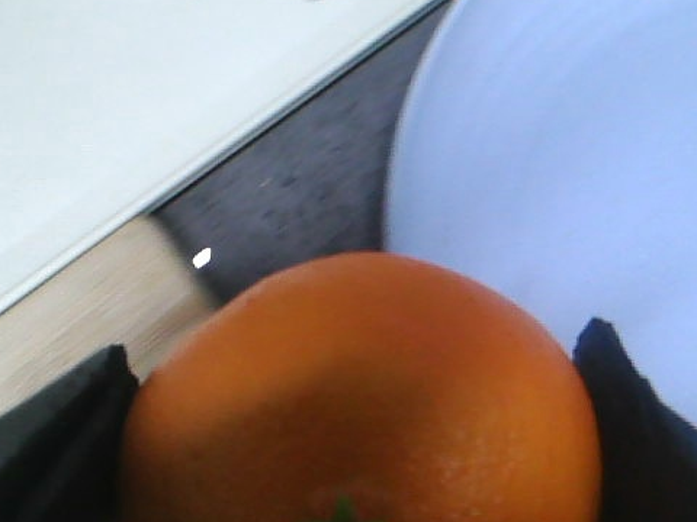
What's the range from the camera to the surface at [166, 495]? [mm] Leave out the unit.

89

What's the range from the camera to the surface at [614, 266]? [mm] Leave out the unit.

193

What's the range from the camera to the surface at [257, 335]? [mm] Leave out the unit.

93

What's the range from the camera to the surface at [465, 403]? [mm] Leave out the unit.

85

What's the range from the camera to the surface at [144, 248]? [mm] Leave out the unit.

199

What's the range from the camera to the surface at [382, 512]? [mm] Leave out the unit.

81

